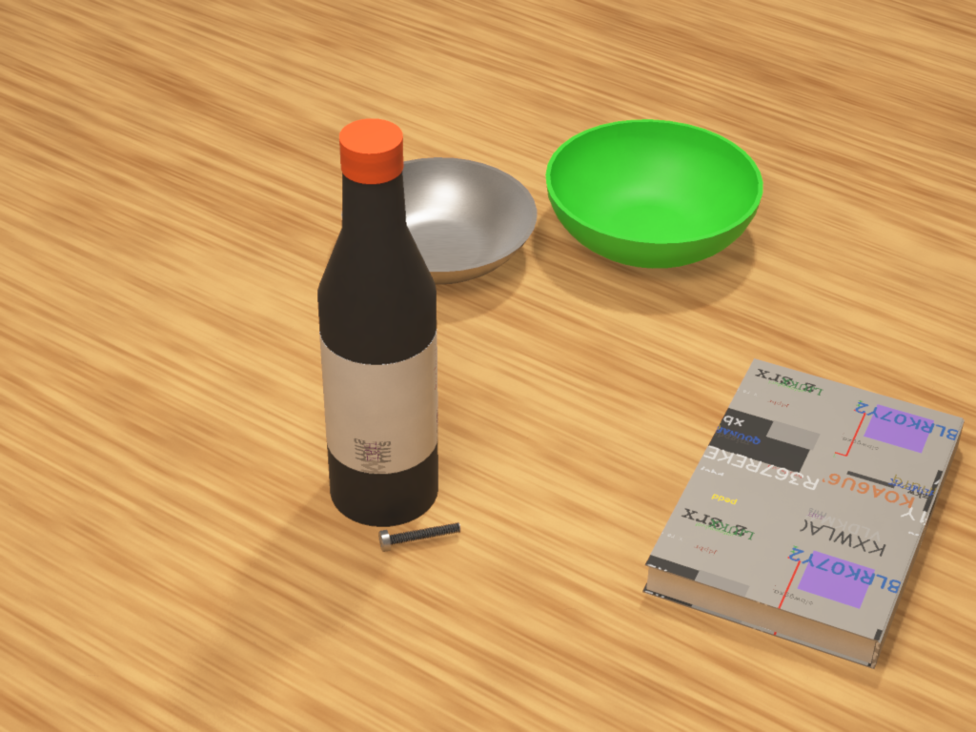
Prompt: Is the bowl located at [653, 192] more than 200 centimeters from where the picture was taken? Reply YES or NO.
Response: NO.

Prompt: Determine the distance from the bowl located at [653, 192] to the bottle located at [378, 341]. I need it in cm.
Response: 37.1 centimeters.

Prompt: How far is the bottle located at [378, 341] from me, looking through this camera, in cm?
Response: 89.8 centimeters.

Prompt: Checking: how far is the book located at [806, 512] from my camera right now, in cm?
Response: 96.5 centimeters.

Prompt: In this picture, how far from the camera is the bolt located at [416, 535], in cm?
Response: 96.8 centimeters.

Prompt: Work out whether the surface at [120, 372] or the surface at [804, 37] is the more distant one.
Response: The surface at [804, 37].

